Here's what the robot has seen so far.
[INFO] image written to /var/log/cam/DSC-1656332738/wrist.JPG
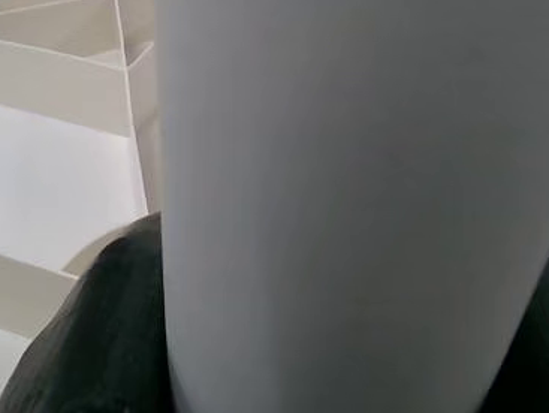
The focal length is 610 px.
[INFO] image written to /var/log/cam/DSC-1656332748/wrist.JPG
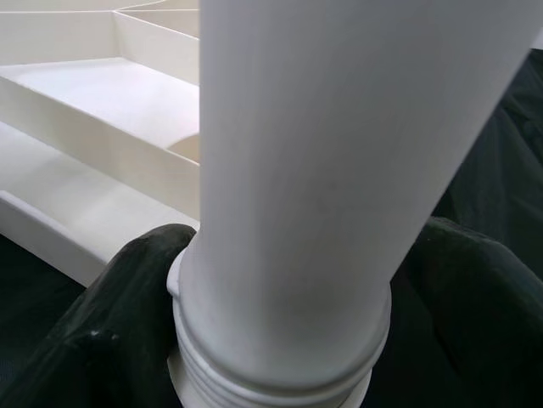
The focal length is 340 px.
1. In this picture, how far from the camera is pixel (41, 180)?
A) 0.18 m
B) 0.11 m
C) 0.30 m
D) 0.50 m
A)
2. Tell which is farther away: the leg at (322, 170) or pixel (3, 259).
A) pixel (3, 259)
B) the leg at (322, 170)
A)
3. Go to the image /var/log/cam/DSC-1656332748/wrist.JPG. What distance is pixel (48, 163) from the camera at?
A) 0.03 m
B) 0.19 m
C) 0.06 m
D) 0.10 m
B)
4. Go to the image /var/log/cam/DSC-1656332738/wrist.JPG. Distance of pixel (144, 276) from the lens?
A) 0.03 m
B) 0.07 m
B)
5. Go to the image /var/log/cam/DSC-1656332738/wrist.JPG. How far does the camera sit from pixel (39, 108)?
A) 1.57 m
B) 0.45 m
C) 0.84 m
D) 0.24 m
D)
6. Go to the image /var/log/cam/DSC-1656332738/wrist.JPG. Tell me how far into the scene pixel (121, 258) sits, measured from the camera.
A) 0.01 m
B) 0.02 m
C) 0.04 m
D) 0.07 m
D)
